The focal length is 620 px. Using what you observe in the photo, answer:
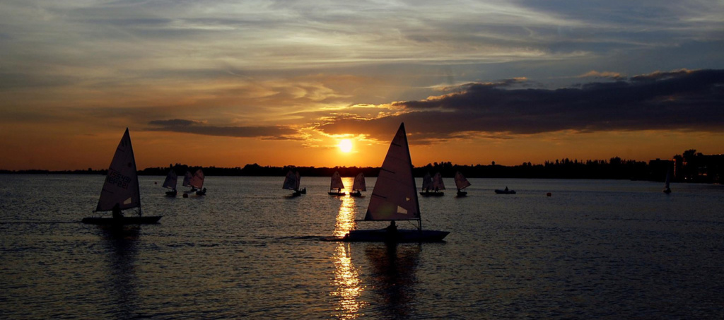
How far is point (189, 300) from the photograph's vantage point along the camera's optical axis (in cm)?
3166

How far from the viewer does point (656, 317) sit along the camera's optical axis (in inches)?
1174

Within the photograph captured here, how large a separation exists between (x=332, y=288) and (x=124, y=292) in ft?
37.4

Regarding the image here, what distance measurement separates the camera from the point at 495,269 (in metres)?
42.8

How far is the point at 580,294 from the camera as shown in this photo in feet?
114

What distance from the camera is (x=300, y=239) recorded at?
59.5 m

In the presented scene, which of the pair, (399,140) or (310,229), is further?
(310,229)

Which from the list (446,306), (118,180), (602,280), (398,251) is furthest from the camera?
(118,180)

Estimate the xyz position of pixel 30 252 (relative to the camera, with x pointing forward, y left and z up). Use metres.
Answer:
(48.00, 25.78, -7.21)

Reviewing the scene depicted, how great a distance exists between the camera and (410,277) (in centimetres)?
3909

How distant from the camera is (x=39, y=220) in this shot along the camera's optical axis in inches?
3034

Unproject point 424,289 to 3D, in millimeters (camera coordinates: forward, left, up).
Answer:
(35844, -3637, -7521)

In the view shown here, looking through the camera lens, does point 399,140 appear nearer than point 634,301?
No

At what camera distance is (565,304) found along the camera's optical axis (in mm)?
32344

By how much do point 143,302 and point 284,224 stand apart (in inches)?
1729

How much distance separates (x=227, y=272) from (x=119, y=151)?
30971 mm

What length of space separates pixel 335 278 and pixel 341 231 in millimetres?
30355

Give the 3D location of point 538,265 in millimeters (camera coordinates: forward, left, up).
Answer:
(44688, -12783, -7634)

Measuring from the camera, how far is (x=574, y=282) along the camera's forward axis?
38312 millimetres

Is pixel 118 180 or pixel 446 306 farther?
pixel 118 180

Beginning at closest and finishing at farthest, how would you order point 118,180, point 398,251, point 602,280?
point 602,280, point 398,251, point 118,180

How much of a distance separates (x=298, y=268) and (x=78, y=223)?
4195 centimetres

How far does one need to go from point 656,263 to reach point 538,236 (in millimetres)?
17951
